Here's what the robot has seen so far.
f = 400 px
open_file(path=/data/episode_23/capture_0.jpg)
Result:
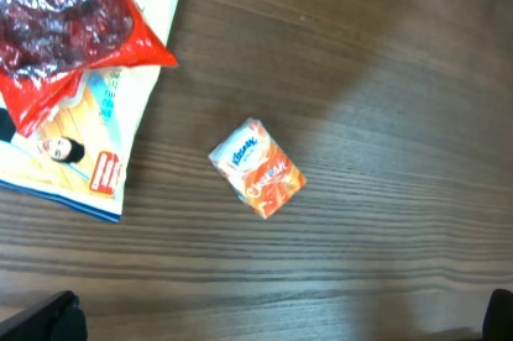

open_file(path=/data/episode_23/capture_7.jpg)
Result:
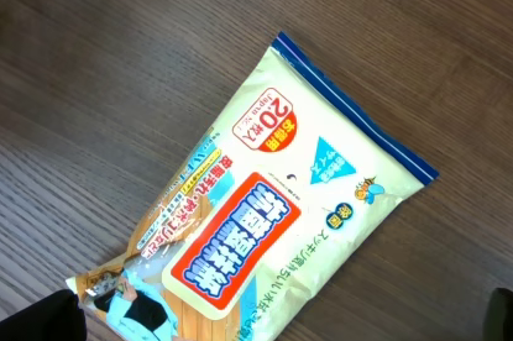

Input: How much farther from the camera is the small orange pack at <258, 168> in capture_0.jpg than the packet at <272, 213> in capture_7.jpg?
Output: 75 millimetres
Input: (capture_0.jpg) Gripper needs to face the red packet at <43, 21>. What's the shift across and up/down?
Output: left by 134 millimetres / up by 49 millimetres
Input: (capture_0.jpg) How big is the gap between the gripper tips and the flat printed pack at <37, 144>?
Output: 216 millimetres
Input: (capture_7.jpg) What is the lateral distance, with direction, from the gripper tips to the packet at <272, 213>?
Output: left by 6 millimetres
